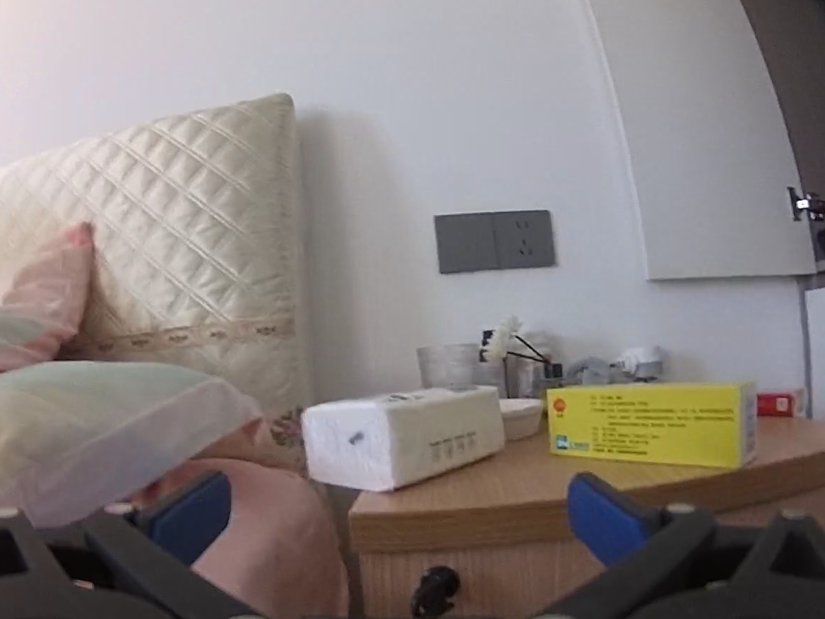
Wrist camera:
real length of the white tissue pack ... 0.15 m
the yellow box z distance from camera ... 0.31 m
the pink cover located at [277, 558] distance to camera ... 0.38 m
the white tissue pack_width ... 0.06 m
